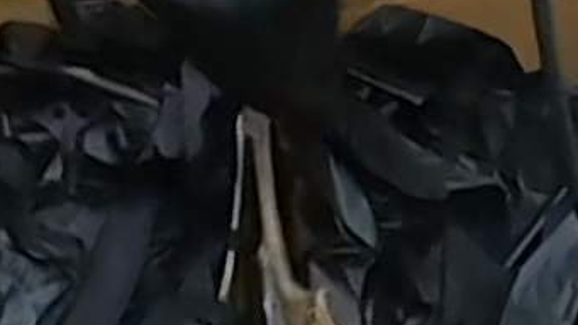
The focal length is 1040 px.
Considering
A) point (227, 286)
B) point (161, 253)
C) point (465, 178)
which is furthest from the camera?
point (465, 178)

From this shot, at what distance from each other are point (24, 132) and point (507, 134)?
22.07 inches

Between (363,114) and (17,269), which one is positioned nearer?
(17,269)

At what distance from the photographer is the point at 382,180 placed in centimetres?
104.9

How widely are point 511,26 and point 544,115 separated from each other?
4.75 inches

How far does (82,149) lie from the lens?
3.146 feet

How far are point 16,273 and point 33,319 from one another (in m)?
0.052

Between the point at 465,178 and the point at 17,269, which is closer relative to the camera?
the point at 17,269

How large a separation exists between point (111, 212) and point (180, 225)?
0.074 m

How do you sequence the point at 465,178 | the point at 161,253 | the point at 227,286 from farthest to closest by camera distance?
1. the point at 465,178
2. the point at 161,253
3. the point at 227,286

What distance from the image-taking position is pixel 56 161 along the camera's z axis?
957 mm

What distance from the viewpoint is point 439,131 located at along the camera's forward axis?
1152 mm

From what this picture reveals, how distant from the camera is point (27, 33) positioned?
3.379ft

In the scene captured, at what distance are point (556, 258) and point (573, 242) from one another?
2.2 centimetres

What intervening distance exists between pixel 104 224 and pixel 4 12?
0.260 meters

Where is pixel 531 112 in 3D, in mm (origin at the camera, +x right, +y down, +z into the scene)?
(292, -60, 1233)

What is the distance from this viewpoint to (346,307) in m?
0.978

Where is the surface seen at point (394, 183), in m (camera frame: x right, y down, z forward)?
(0.107, 0.021, 1.053)

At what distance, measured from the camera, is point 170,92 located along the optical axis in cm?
92.8

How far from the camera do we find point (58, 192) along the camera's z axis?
3.105 feet

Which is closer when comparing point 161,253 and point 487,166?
point 161,253

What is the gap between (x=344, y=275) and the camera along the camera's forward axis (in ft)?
3.290

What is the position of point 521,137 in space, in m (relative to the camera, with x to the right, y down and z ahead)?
(0.276, -0.029, 1.220)
